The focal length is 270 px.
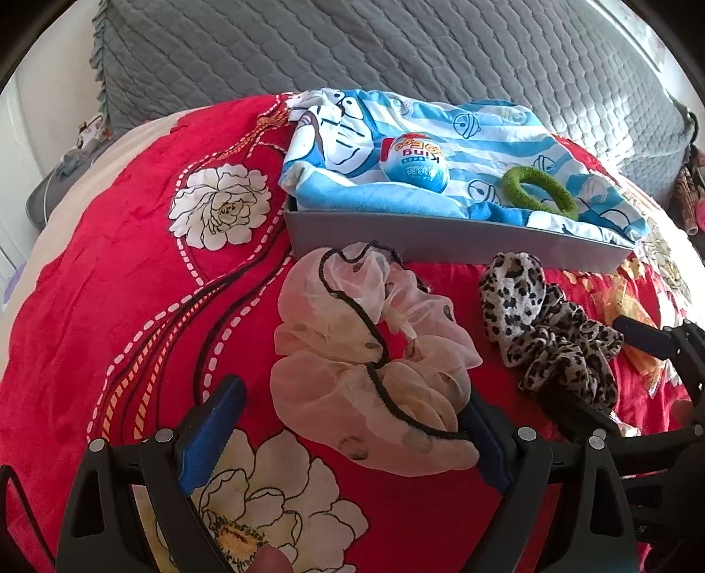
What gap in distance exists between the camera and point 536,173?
0.19 meters

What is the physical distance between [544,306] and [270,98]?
0.43 meters

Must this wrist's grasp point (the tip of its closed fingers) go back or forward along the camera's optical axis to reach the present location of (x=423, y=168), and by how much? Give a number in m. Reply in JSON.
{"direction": "forward", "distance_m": 0.028}

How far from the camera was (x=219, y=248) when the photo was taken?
17.1 centimetres

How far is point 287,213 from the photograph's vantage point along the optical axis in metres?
0.13

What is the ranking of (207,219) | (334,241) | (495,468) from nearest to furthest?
(495,468) < (334,241) < (207,219)

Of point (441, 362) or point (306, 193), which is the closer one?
point (441, 362)

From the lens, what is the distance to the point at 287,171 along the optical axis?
0.13m

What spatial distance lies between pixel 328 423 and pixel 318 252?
65 mm

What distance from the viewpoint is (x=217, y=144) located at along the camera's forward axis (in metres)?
0.24

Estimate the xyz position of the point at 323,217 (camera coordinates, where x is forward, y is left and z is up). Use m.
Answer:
(0.133, 0.013, 0.043)

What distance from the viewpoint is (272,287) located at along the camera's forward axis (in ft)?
0.51

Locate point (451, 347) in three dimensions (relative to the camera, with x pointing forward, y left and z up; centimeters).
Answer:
(9.7, -3.9, -1.7)

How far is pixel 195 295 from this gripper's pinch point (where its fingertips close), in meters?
0.10

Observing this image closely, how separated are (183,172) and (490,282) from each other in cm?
24.9

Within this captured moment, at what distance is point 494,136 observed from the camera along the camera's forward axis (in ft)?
0.84

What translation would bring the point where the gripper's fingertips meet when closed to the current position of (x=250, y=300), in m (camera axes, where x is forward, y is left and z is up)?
(0.017, 0.055, 0.035)

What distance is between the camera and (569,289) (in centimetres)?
15.3

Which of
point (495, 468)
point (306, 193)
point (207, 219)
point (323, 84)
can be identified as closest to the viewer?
point (495, 468)

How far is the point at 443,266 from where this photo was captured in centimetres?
16.4

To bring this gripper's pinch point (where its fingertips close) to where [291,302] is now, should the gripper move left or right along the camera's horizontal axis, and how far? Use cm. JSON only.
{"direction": "left", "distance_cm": 2.1}

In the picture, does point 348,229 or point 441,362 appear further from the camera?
point 348,229

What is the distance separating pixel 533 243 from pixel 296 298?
0.15m

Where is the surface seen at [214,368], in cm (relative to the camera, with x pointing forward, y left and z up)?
(11.9, 6.5, -3.3)

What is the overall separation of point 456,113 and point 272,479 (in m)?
0.37

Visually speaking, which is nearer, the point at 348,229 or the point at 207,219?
the point at 348,229

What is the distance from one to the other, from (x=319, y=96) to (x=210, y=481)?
0.32 meters
